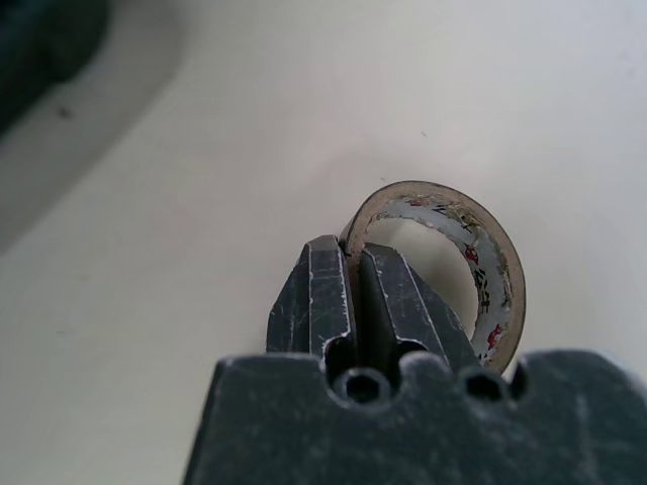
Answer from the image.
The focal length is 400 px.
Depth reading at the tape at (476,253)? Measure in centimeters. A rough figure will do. 12
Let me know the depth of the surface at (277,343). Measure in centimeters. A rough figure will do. 7
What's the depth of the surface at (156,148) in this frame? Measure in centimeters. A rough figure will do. 12
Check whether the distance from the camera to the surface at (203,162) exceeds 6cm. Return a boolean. true
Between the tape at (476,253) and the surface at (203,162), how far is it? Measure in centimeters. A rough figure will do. 8
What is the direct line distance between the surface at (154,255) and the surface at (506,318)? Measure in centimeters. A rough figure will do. 10
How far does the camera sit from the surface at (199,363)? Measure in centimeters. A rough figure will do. 10
